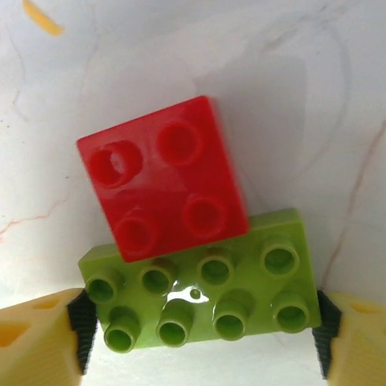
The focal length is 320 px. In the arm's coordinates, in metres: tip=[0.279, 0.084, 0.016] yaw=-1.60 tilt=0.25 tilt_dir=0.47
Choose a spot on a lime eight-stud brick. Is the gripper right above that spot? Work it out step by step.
Lime eight-stud brick: pixel (202, 293)
Going straight down, the gripper lands at: (204, 306)
Error right in the picture: about 0.000 m
Error up in the picture: about 0.007 m
Picture right, in the arm's axes = (cos(yaw), sin(yaw)) = (cos(-1.60), sin(-1.60)) = (-0.029, -1.000)
Picture up, in the arm's axes = (-sin(yaw), cos(yaw)) = (1.000, -0.029)
Move = error right * picture right + error up * picture up = 0.000 * (-0.029, -1.000) + 0.007 * (1.000, -0.029) = (0.007, 0.000) m
Goal = tip + move = (0.279, 0.084) + (0.007, 0.000) = (0.286, 0.084) m
Length of the move = sqrt(0.007^2 + 0.000^2) = 0.007 m
Lined up (within 0.02 m)? 0.007 < 0.02, so yes
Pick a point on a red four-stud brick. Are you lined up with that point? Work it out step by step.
Red four-stud brick: pixel (162, 177)
Going straight down, the gripper lands at: (204, 306)
Error right in the picture: about -0.007 m
Error up in the picture: about 0.042 m
Picture right, in the arm's axes = (cos(yaw), sin(yaw)) = (cos(-1.60), sin(-1.60)) = (-0.029, -1.000)
Picture up, in the arm's axes = (-sin(yaw), cos(yaw)) = (1.000, -0.029)
Move = error right * picture right + error up * picture up = -0.007 * (-0.029, -1.000) + 0.042 * (1.000, -0.029) = (0.042, 0.006) m
Goal = tip + move = (0.279, 0.084) + (0.042, 0.006) = (0.321, 0.090) m
Length of the move = sqrt(0.042^2 + 0.006^2) = 0.042 m
Lined up (within 0.02 m)? 0.042 >= 0.02, so no
